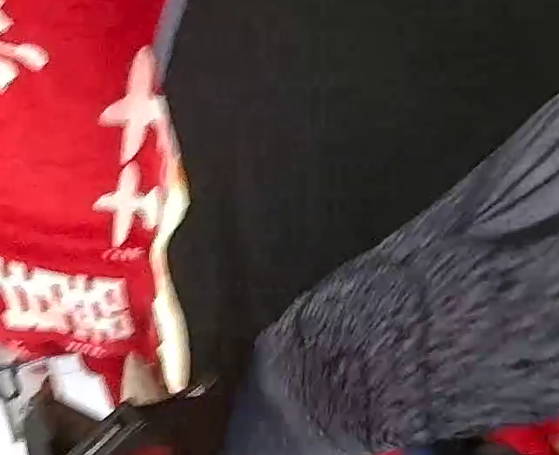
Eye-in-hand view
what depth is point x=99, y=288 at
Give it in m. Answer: It's about 1.069 metres away.
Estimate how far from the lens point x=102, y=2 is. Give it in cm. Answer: Around 47.3 centimetres.
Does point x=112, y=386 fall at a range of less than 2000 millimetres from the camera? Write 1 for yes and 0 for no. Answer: 1
